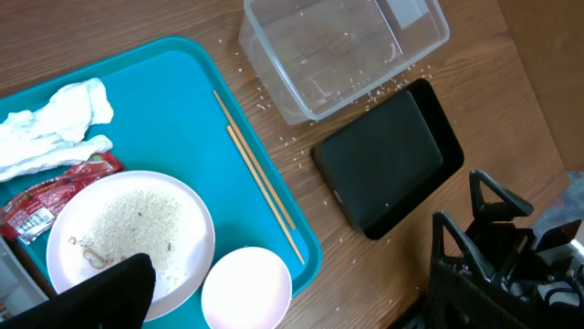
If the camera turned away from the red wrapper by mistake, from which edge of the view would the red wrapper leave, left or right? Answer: left
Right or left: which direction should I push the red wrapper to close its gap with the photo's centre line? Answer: right
